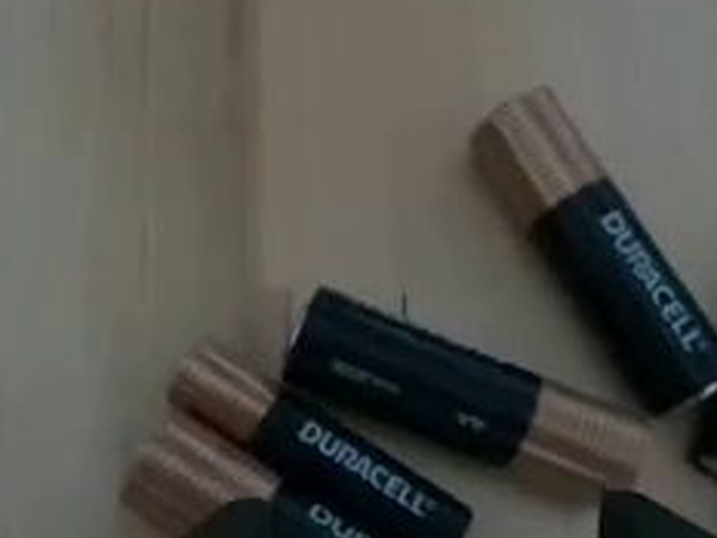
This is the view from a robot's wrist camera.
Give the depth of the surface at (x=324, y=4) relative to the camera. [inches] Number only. 6.3
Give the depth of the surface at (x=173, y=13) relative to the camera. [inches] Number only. 6.2
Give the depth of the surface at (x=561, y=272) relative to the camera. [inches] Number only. 5.8
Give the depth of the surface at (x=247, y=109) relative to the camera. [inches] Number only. 6.0
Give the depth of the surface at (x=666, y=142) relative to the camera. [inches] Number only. 6.3
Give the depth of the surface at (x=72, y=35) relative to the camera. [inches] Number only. 6.0
